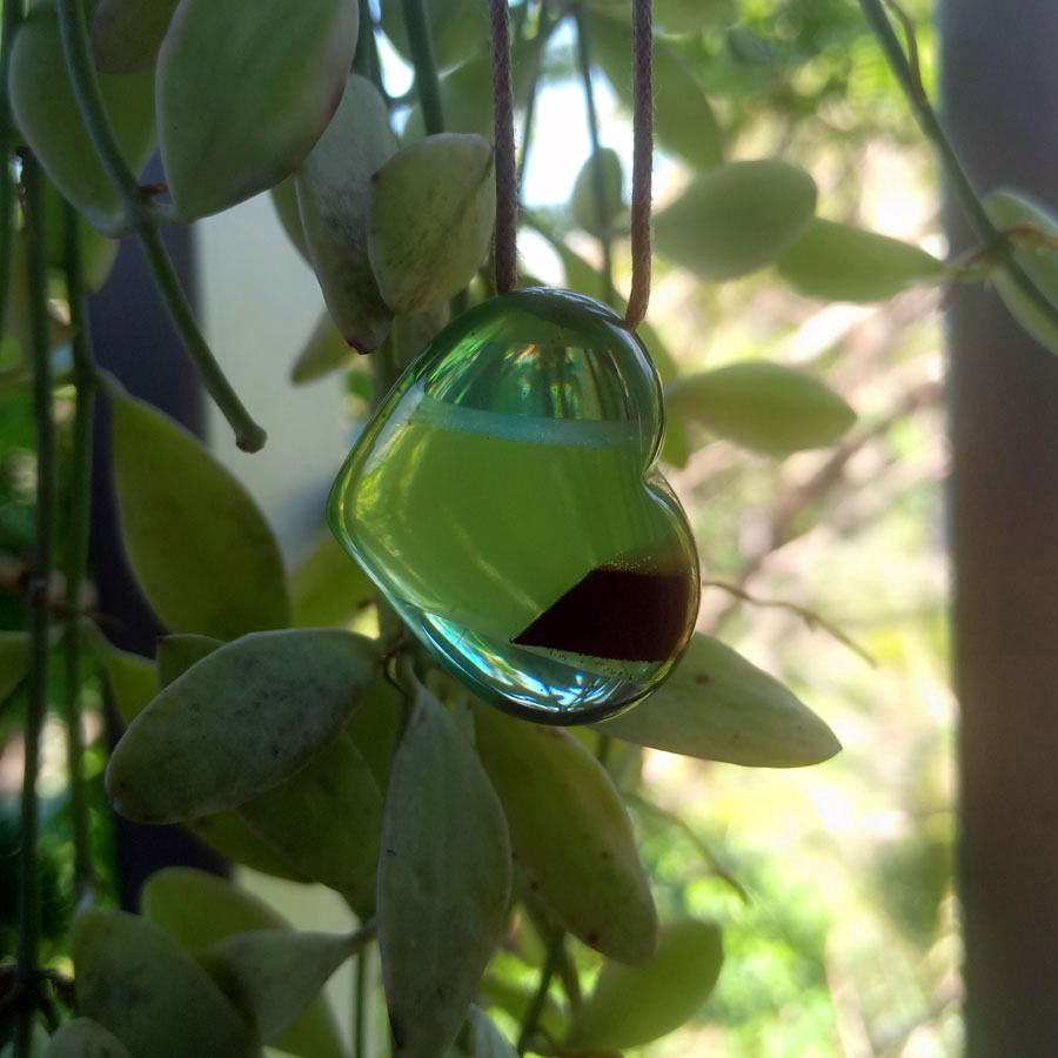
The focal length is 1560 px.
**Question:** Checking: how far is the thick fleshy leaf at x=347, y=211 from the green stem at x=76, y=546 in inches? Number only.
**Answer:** 2.4

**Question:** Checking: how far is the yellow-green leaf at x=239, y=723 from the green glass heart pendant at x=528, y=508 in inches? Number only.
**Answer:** 1.2

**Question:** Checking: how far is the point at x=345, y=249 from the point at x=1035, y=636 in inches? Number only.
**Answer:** 4.3

